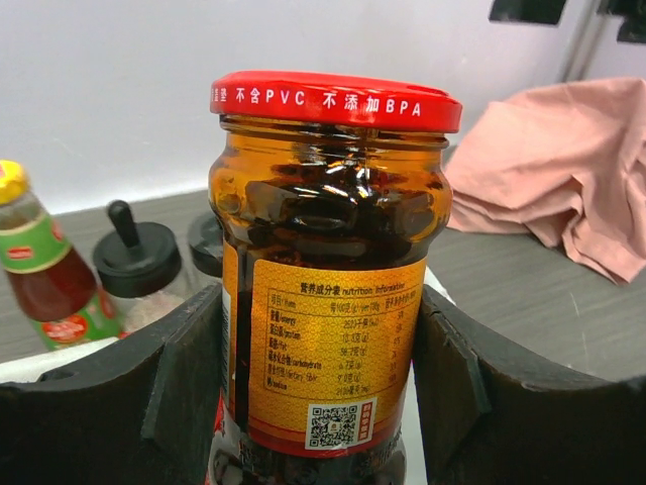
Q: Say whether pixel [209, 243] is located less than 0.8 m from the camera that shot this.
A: Yes
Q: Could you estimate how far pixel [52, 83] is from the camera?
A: About 0.463 m
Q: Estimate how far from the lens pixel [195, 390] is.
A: About 0.108 m
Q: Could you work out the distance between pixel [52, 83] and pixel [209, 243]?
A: About 0.296 m
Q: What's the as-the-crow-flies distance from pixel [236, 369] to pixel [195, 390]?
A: About 0.011 m
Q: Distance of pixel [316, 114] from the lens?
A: About 0.088 m
